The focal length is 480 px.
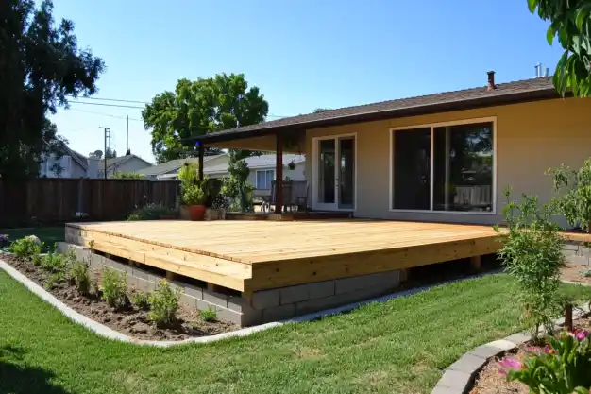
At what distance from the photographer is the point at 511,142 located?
824 cm

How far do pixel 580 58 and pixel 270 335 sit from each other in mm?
2812

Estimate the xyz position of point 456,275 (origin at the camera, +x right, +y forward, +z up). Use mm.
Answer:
(1982, 5910, -965)

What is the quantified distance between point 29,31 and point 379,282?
1357 cm

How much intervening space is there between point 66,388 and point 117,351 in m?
0.61

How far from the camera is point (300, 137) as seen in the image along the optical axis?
40.5ft

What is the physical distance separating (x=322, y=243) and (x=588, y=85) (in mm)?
4037

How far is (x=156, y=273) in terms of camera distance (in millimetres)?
5984

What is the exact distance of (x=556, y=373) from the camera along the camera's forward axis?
6.79 feet

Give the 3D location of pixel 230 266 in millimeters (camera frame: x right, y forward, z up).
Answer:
(-600, 4453, -648)

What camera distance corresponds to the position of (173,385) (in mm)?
2830

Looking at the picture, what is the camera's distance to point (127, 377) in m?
2.97

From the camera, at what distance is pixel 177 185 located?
18.8 m

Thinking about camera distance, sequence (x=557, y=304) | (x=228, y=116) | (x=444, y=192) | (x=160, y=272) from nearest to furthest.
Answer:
(x=557, y=304)
(x=160, y=272)
(x=444, y=192)
(x=228, y=116)

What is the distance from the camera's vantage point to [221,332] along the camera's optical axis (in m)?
3.99

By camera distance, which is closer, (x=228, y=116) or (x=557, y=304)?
(x=557, y=304)

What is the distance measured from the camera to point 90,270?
23.3ft

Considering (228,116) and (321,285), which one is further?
(228,116)

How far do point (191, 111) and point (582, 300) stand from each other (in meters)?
34.2

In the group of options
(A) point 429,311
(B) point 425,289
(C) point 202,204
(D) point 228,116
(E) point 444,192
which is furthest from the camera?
(D) point 228,116

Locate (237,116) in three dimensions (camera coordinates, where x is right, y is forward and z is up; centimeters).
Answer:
(-431, 3562, 596)

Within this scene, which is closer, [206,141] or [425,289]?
[425,289]

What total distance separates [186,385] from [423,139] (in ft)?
25.5
